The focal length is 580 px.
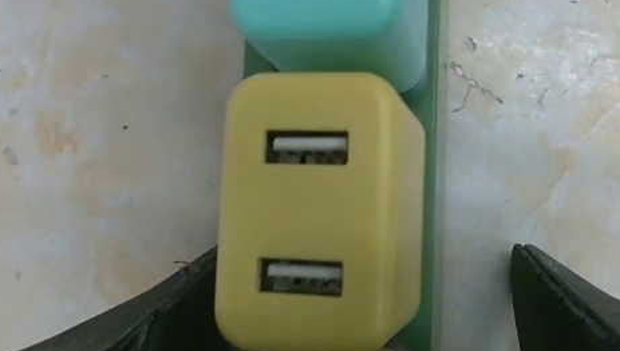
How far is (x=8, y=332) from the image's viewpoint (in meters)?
0.176

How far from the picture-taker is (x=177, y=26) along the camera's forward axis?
0.174 metres

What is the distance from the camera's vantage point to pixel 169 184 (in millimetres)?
170

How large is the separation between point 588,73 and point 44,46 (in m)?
0.157

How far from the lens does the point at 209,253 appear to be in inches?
5.65

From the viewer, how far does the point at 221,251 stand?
0.084m

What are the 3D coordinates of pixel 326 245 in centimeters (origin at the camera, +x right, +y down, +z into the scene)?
(0.2, 1.0, 8.0)

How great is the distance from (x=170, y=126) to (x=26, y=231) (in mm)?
53

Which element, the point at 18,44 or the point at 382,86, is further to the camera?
the point at 18,44

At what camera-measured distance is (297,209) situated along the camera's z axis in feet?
0.267

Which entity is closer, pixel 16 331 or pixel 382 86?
pixel 382 86

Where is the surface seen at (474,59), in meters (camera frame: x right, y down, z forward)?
(0.045, -0.032, 0.154)

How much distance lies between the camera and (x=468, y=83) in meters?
0.154

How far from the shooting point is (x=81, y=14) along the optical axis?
0.593 feet

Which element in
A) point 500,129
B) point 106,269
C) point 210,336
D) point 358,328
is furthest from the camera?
point 106,269

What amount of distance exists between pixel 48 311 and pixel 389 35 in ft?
0.454

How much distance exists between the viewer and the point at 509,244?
148 mm

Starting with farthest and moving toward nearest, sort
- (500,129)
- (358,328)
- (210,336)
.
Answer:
(500,129), (210,336), (358,328)

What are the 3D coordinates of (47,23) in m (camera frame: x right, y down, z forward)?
(-0.078, -0.045, 0.183)

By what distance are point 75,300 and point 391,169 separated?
0.127 meters

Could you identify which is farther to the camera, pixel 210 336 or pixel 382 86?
pixel 210 336

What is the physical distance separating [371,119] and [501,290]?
8.8cm

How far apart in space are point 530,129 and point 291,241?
9.4 cm
